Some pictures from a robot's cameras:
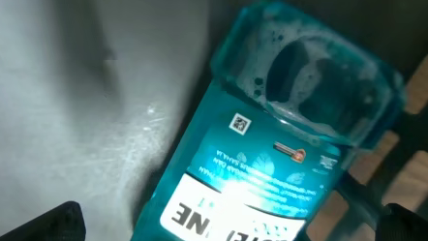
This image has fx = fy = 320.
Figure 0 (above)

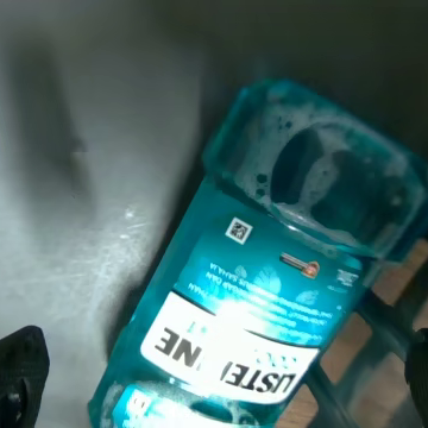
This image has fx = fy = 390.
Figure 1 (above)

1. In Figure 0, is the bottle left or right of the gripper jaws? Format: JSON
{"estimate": "right"}
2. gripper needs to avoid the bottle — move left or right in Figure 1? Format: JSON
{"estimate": "left"}
